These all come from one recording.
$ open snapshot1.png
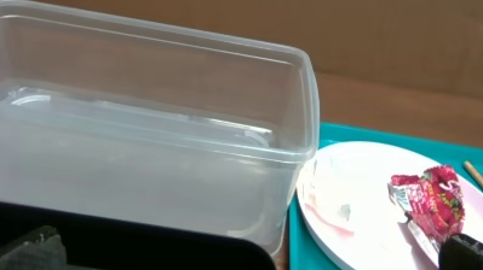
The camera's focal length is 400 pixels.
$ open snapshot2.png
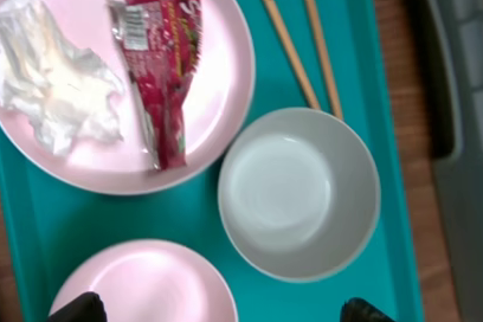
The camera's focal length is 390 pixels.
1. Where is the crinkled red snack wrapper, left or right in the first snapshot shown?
Right
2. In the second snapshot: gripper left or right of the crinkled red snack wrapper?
Right
